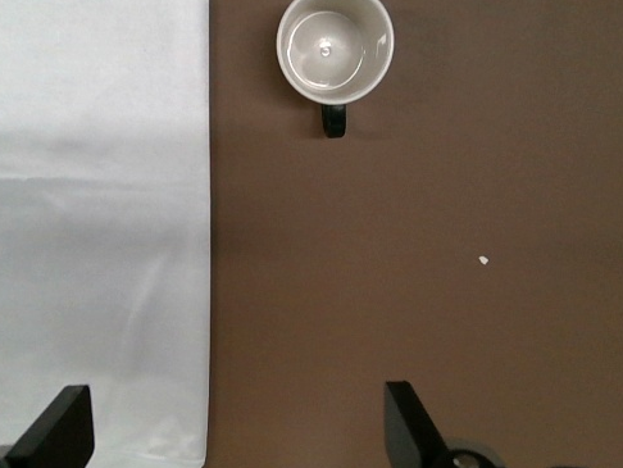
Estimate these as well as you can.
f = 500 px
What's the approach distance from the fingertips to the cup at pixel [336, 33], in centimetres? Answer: 33.4 centimetres forward.
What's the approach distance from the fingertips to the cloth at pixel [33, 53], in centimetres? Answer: 34.7 centimetres forward.
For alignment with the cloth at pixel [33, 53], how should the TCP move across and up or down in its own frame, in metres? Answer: The gripper should go 0.221 metres to the left and 0.176 metres up.
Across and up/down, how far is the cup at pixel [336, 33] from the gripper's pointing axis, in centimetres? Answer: To line the gripper up with the cup at pixel [336, 33] in its own frame, it should move 7.5 centimetres to the right and 19.1 centimetres up.
